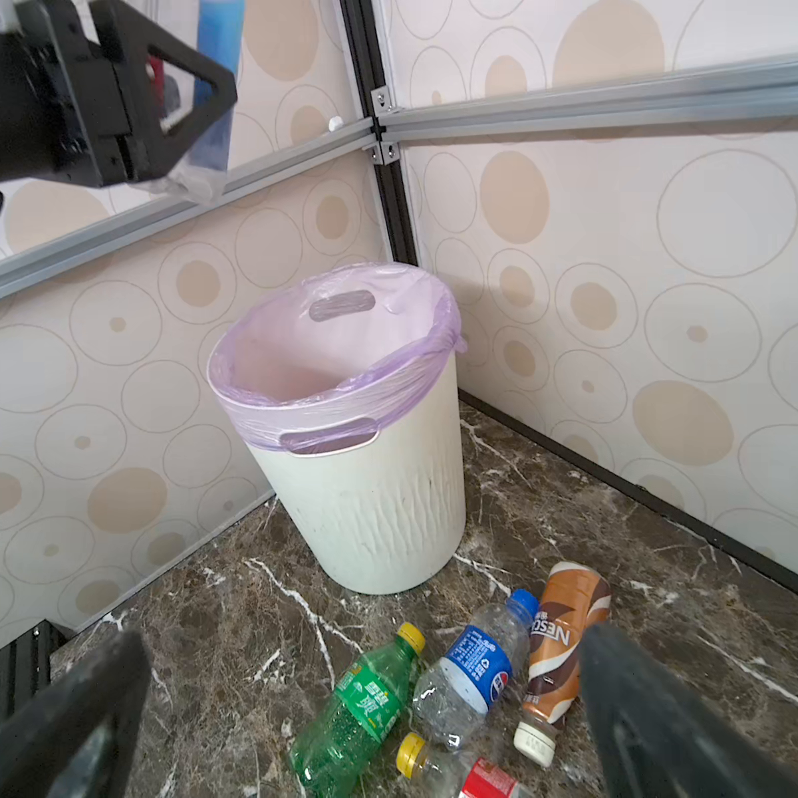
Q: Between saying the brown bottle @ (x=578, y=594) is on the photo's right and saying it is on the photo's left, which is accurate, the first or the second?
Options: the first | the second
A: the first
Q: Which sideways error, right or left from the camera's view, does the gripper have when the yellow cap @ (x=410, y=749) is the reference?
Options: right | left
A: left
Q: Scanning this photo from top to bottom, which do you reach first, the green bottle @ (x=334, y=746) or the brown bottle @ (x=578, y=594)?
Options: the brown bottle | the green bottle
A: the brown bottle
Q: Wiping the photo from its right edge toward its left edge, which gets reached sooner, the brown bottle @ (x=578, y=594) or the green bottle @ (x=334, y=746)?
Options: the green bottle | the brown bottle
A: the brown bottle
